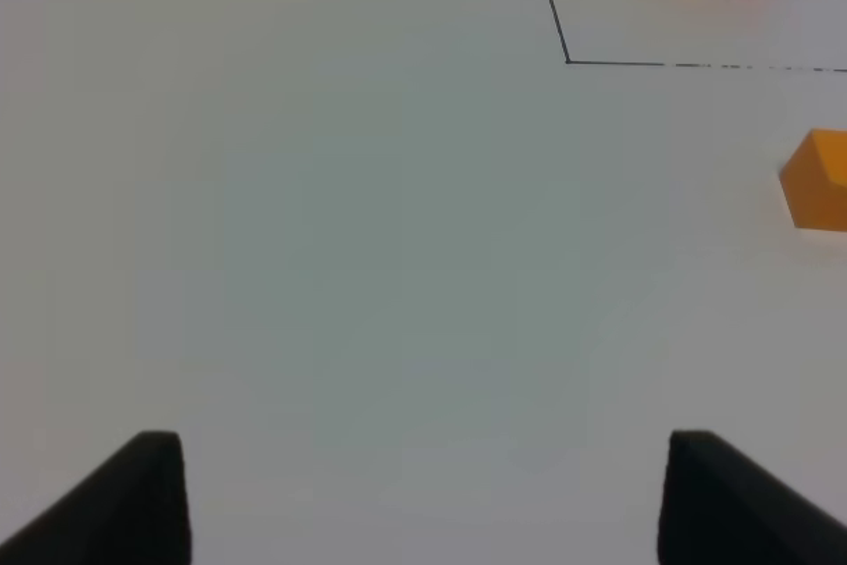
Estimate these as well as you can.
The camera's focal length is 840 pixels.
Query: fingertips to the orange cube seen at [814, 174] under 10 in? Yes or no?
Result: No
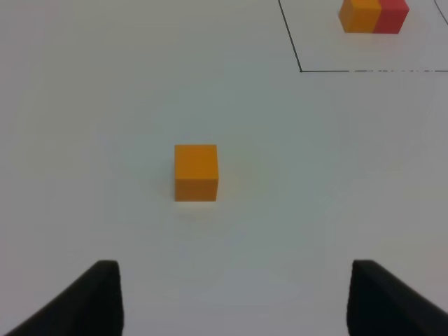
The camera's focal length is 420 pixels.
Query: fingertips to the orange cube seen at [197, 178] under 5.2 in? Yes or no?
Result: No
